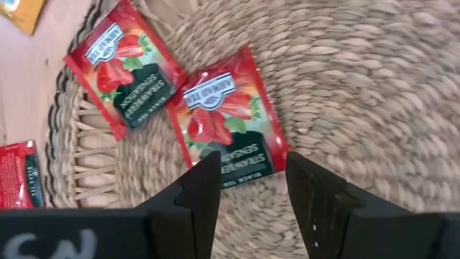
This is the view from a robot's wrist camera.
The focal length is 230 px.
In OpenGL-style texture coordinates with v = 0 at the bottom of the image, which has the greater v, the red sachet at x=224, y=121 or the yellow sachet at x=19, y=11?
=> the yellow sachet
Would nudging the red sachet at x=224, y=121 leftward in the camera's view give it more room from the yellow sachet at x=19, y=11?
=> no
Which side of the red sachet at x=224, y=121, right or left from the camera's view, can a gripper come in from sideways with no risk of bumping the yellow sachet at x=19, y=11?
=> right
